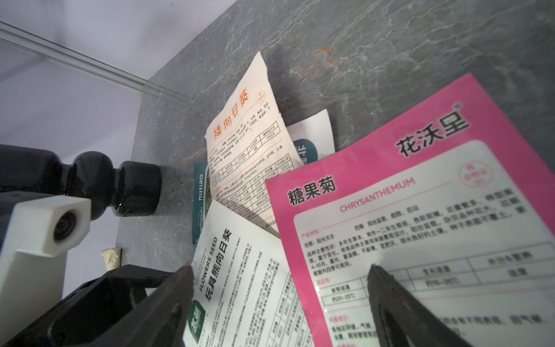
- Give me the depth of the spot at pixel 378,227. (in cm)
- About 9.0 centimetres.
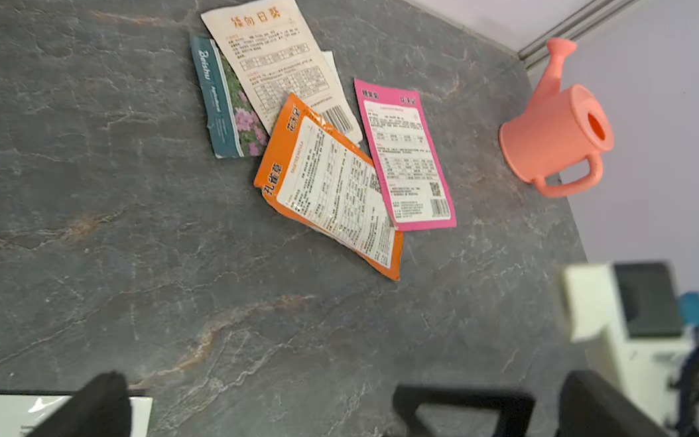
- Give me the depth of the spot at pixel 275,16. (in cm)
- About 44.6 centimetres.
